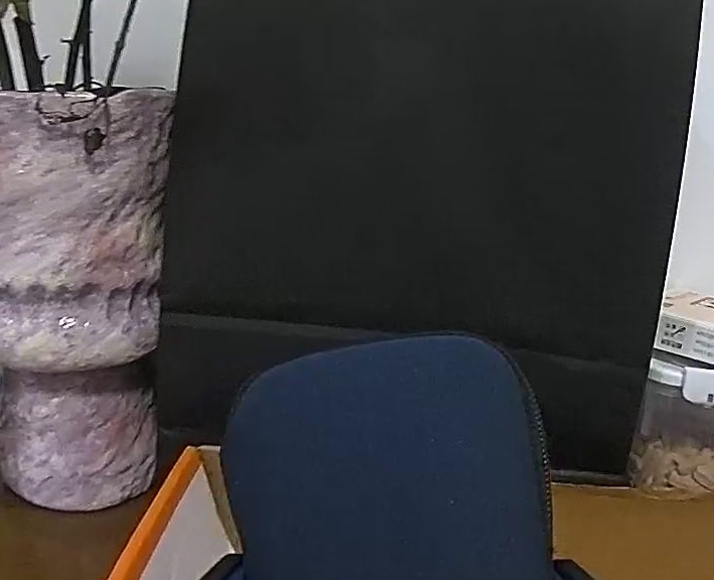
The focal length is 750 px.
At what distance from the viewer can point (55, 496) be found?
405mm

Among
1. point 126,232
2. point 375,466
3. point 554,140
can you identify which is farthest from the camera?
point 126,232

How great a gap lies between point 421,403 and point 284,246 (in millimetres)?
229

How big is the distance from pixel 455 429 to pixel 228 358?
0.822 ft

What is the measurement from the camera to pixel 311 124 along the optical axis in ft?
1.176

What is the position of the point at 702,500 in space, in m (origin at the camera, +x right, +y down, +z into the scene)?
(0.176, 0.104, 0.344)

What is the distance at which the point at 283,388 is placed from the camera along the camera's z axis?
15.9cm

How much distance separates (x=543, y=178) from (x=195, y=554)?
0.240 metres

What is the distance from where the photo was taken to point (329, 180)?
363 mm

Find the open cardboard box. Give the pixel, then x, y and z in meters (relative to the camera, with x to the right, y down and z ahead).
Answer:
(669, 538), at (0.162, 0.126, 0.350)

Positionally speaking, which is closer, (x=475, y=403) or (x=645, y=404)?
(x=475, y=403)

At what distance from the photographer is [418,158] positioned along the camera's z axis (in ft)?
1.172

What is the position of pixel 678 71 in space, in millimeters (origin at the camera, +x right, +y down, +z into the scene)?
(150, -108, 325)

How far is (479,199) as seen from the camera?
1.174ft

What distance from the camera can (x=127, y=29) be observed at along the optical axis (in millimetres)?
454

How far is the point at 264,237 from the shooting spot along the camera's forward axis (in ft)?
1.214

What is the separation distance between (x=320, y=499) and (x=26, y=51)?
0.313m

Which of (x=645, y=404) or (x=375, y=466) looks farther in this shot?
(x=645, y=404)
